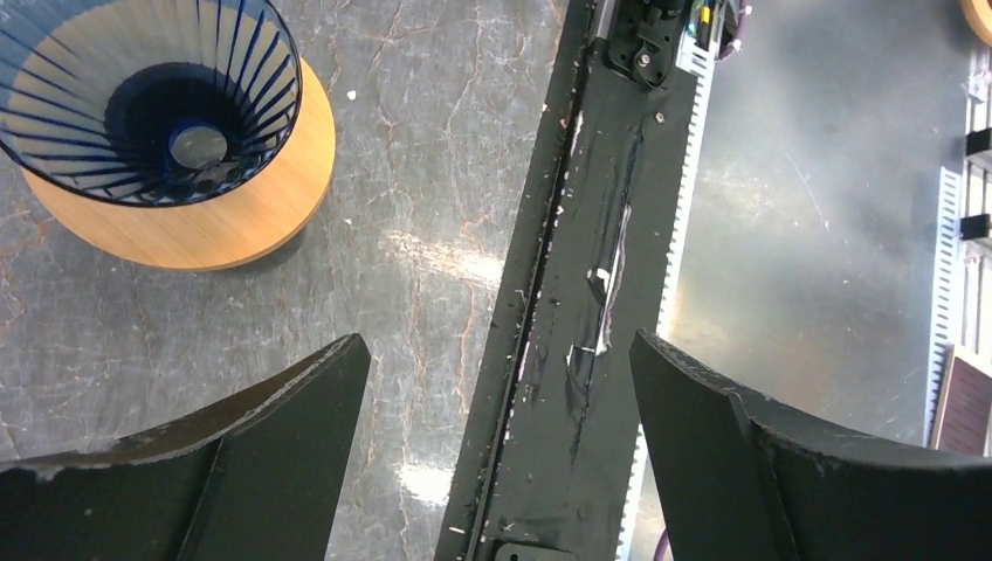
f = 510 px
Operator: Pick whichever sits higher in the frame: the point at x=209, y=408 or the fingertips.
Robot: the fingertips
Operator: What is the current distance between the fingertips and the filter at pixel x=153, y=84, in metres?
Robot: 0.191 metres
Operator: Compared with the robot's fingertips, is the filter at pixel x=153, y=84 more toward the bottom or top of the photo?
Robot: top
